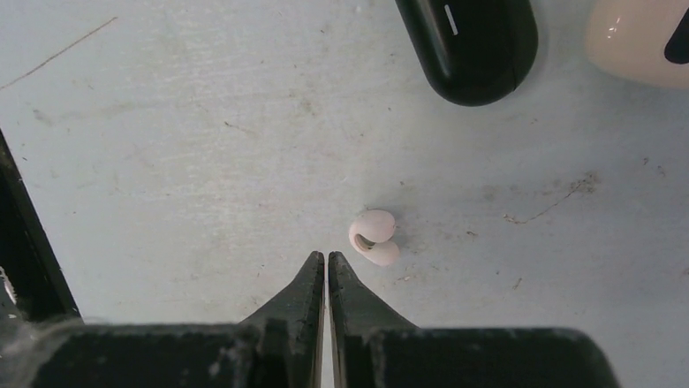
Measured against the claw, the beige case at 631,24 lies right.
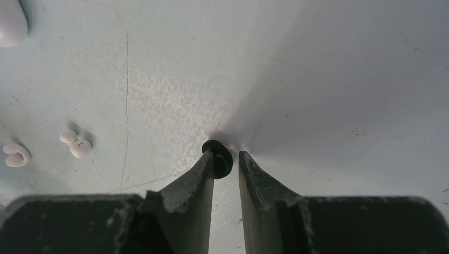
Measured against the claw, the pale pink-white earbud at 17,160 lies left.
